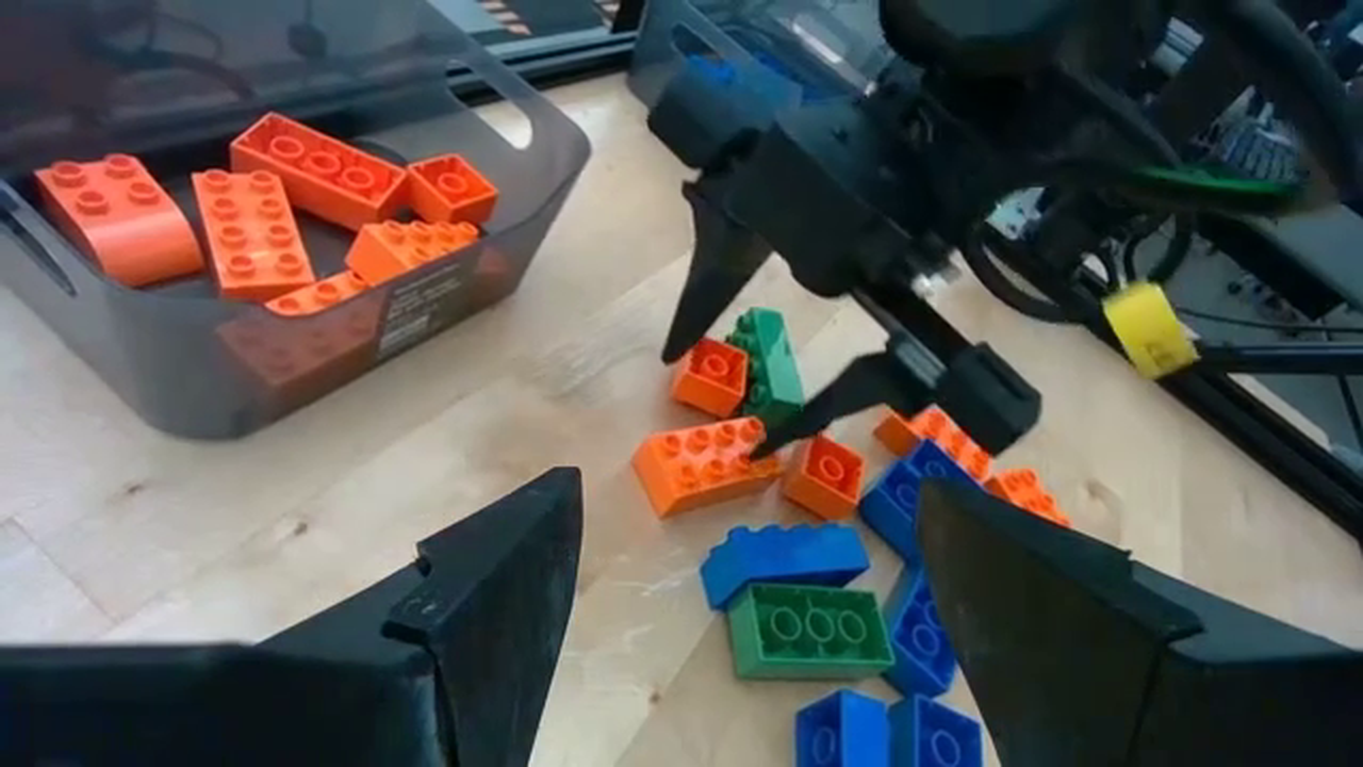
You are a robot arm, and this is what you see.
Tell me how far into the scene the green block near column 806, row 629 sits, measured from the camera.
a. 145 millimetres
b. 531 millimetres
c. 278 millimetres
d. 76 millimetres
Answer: c
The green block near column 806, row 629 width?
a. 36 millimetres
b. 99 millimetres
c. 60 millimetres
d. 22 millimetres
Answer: a
